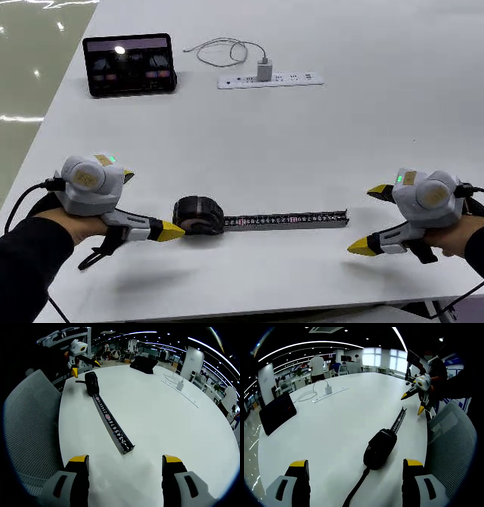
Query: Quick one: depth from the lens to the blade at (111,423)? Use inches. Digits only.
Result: 7.5
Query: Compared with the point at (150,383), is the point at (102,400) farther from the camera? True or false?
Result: false
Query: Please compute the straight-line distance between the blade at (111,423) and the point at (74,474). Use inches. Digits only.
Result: 5.8
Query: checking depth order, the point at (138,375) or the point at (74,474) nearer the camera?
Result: point at (74,474)
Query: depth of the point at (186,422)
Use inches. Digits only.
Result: 8.7
